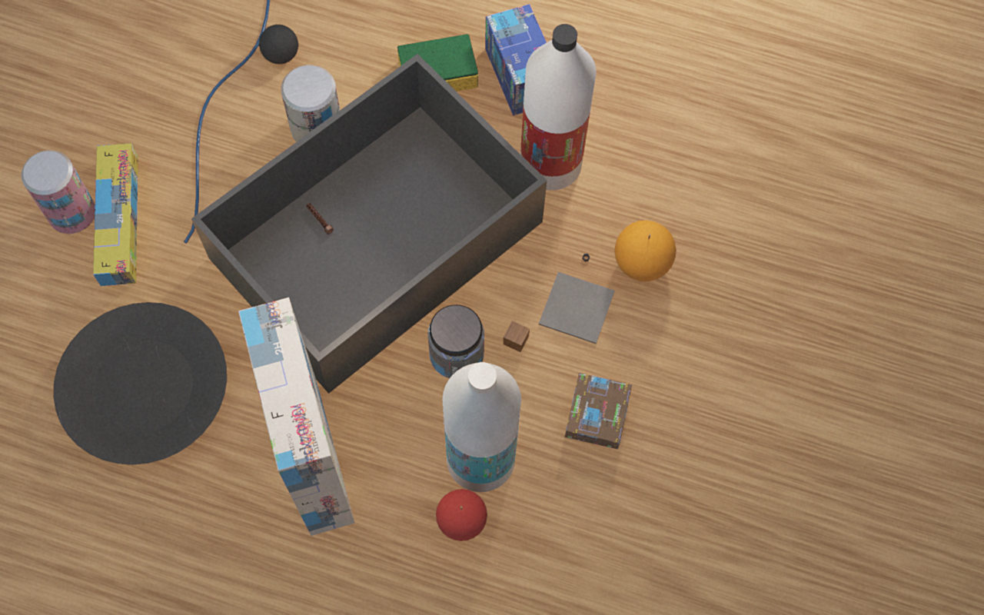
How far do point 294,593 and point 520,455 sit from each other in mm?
332

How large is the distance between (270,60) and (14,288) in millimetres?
478

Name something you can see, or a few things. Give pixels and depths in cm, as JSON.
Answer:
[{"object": "block", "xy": [516, 336], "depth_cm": 169.7}, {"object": "box", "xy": [115, 215], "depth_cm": 174.5}]

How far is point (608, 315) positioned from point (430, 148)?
1.154ft

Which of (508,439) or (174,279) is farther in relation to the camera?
(174,279)

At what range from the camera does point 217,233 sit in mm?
1711

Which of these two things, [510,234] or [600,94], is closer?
[510,234]

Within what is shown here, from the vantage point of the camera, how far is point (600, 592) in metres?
1.594

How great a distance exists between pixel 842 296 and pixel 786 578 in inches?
15.66

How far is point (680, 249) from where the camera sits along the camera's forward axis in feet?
5.837

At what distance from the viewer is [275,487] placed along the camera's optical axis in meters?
1.640

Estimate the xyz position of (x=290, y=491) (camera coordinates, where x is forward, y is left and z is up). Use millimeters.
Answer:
(1422, 222, -203)

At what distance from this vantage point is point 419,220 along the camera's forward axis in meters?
1.788

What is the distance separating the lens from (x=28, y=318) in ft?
5.664

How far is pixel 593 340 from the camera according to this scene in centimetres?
172.0

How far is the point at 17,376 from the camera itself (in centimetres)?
169.4

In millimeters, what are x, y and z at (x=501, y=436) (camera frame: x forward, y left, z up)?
(1443, -11, -144)

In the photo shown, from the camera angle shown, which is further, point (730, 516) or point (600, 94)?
point (600, 94)
